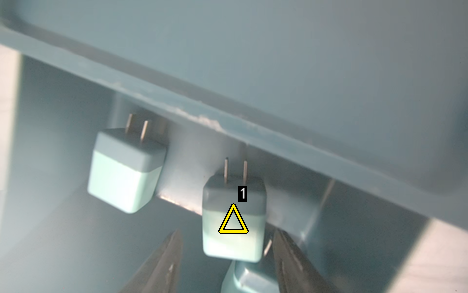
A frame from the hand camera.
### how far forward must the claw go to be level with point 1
0.8 cm

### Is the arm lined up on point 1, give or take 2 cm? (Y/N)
Y

